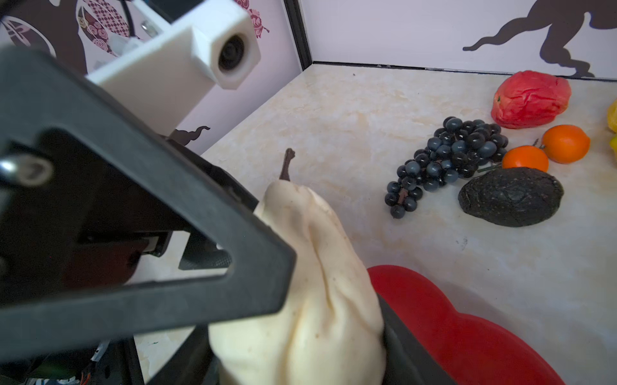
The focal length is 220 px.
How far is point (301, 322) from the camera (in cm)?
6.3
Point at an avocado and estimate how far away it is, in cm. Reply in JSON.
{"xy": [513, 197], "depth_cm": 21.6}
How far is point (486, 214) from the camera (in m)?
0.240
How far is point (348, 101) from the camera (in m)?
0.503
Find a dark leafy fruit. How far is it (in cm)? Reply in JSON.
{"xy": [410, 205], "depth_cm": 28.1}
